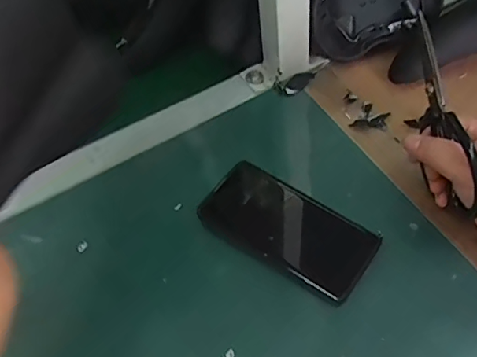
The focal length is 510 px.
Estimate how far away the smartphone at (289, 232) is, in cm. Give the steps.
Edge pixels: (212, 189), (363, 274)
Actual span across the view ≈ 16.0 cm
Apparent span = √((363 - 212)² + (274 - 189)²) = 173 px
Depth = focal length × actual span / apparent span = 510 × 16.0 / 173 = 47.2 cm
